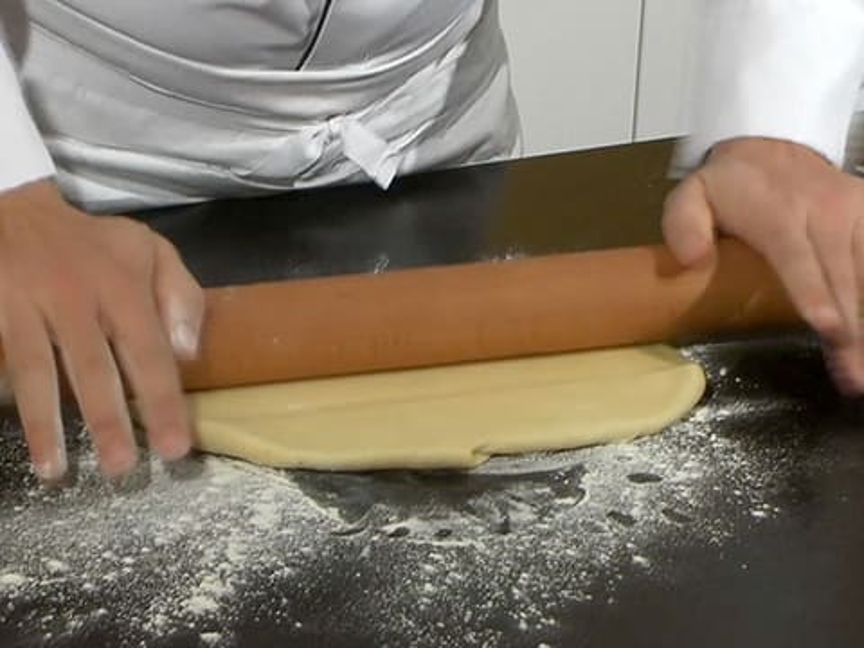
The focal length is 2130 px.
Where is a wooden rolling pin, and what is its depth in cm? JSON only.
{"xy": [481, 315], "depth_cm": 101.3}
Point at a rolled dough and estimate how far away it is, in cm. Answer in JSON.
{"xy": [449, 411], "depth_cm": 99.6}
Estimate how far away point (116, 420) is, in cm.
94.6
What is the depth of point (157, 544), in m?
0.93
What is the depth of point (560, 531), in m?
0.93
